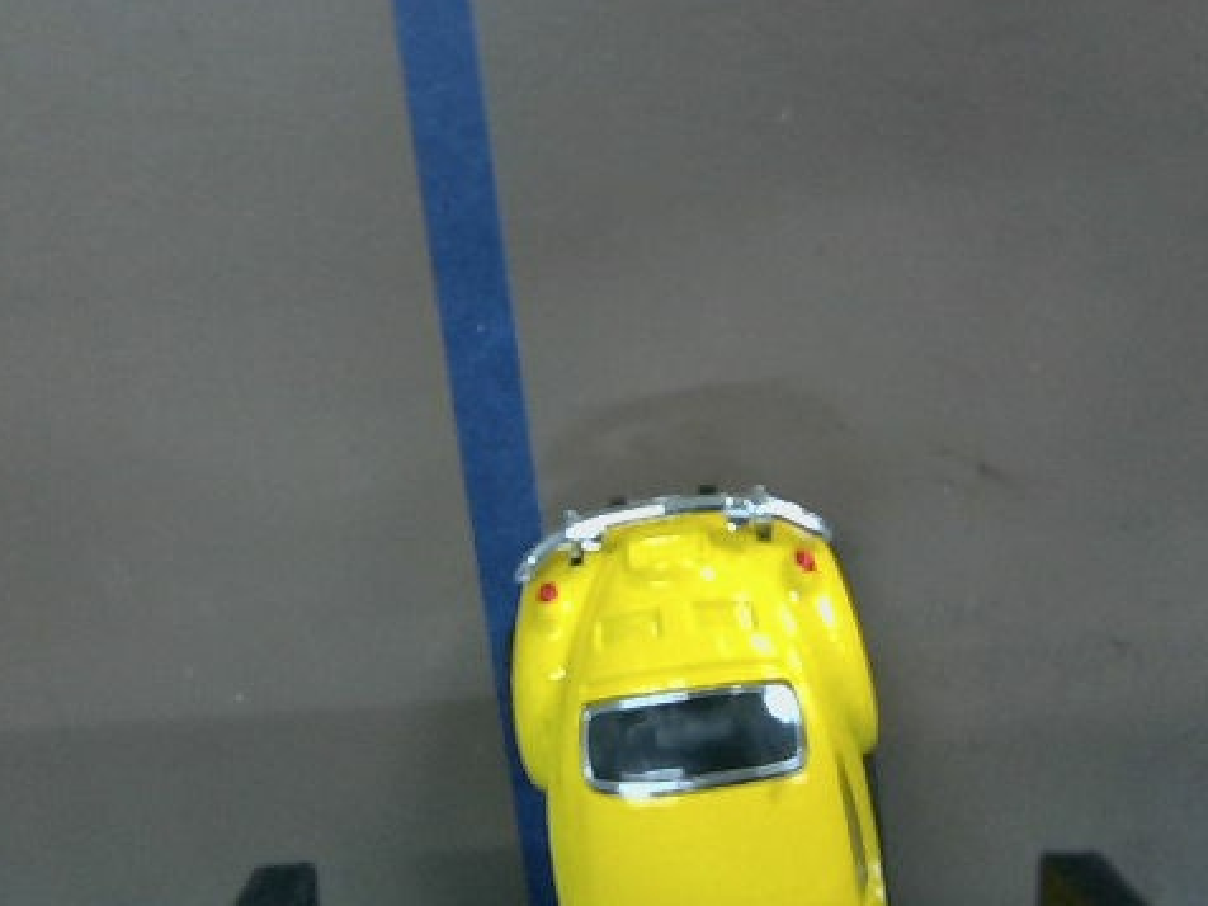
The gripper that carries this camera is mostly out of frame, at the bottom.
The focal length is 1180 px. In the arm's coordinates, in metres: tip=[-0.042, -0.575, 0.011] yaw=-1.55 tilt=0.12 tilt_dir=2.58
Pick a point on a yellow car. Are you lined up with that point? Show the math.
Yellow car: pixel (694, 701)
Where the gripper would land: (670, 884)
Offset right in the picture ≈ 0.003 m
Offset up in the picture ≈ 0.035 m
Picture right, in the arm's axes = (cos(yaw), sin(yaw)) = (cos(-1.55), sin(-1.55)) = (0.021, -1.000)
Picture up, in the arm's axes = (-sin(yaw), cos(yaw)) = (1.000, 0.021)
Move = offset right × picture right + offset up × picture up = 0.003 × (0.021, -1.000) + 0.035 × (1.000, 0.021) = (0.035, -0.002) m
New position = tip + move = (-0.042, -0.575) + (0.035, -0.002) = (-0.007, -0.577) m
Length of the move = √(0.035² + (-0.002)²) = 0.035 m
Lined up (within 0.02 m)? 0.035 ≥ 0.02, so no
